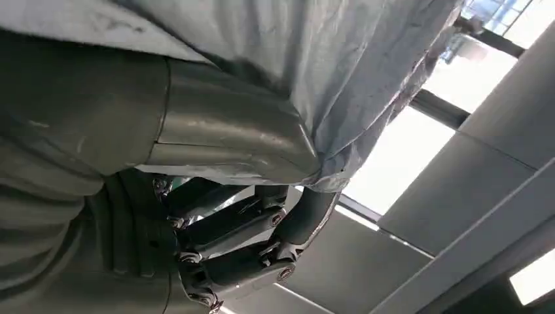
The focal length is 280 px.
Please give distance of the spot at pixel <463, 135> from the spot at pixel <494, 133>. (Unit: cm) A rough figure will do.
22
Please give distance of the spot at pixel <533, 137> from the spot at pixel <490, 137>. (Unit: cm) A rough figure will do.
27
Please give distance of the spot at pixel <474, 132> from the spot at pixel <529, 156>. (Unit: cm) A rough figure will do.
43
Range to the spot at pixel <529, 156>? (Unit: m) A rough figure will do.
2.22
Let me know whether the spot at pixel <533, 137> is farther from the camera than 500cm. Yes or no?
no
